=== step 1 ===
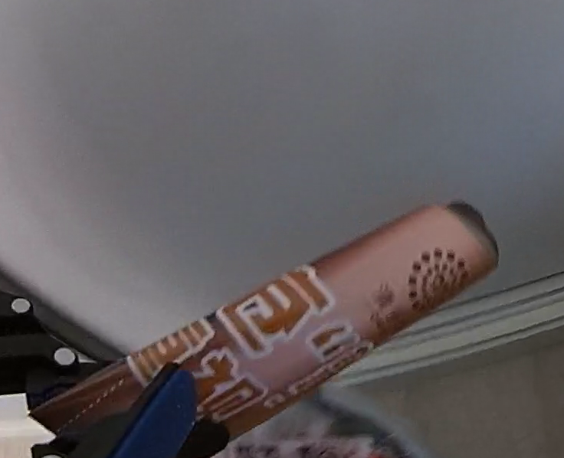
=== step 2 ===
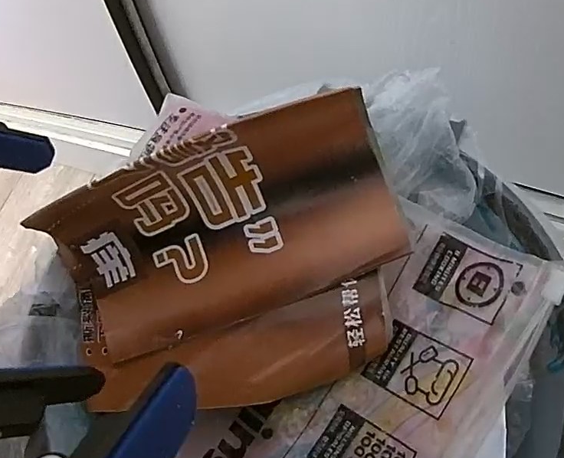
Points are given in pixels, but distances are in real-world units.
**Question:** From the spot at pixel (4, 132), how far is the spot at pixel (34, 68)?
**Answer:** 0.64 meters.

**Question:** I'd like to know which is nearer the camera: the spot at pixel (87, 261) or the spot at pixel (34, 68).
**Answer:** The spot at pixel (87, 261).

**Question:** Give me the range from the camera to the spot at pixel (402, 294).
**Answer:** 0.15 meters.

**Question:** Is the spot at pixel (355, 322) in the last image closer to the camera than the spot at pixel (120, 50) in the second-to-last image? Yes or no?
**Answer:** Yes.

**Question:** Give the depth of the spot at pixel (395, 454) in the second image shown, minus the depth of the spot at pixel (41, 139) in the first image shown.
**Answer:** -0.19 meters.

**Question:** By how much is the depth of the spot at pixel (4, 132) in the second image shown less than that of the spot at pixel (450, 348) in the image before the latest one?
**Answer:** 0.42 meters.

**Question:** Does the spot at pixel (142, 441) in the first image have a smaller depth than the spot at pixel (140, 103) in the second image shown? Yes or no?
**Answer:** Yes.

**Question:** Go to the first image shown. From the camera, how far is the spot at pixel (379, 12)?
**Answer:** 0.26 meters.

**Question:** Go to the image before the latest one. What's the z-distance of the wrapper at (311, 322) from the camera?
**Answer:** 0.15 meters.

